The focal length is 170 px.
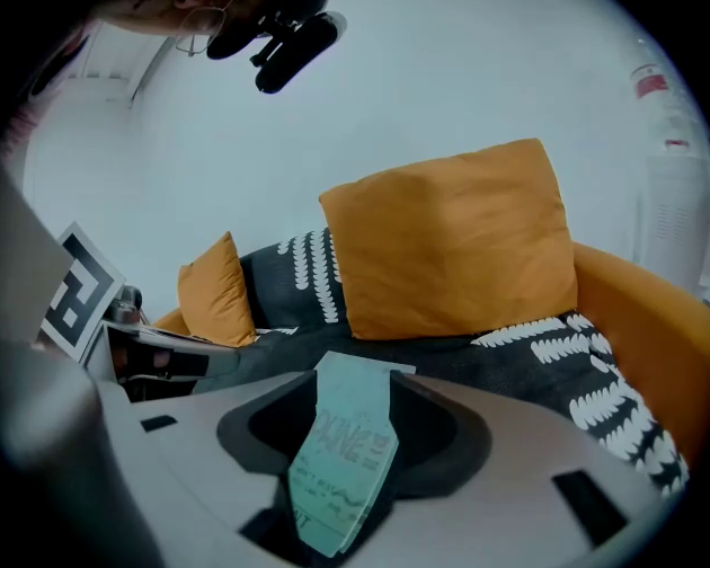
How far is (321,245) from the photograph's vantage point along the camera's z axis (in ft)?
1.523

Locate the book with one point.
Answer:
(345, 447)

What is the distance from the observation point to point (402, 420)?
0.077 meters

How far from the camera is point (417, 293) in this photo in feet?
0.939

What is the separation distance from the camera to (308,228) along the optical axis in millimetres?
512

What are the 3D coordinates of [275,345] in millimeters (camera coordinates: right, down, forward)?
(-221, 171, 434)

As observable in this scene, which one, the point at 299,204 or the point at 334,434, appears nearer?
the point at 334,434

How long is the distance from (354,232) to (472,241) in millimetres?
208

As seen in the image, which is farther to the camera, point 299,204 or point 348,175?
point 299,204

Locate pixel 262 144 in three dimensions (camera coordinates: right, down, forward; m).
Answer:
(-0.310, -0.464, 0.433)

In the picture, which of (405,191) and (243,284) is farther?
(243,284)

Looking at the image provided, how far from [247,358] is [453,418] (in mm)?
503

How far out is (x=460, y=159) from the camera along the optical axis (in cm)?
24.4

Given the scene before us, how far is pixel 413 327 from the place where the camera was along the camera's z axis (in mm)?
308

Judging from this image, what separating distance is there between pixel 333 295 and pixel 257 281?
29.4 centimetres

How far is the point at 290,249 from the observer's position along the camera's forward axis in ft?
1.648

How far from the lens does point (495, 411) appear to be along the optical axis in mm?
42

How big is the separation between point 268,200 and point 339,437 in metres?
0.640
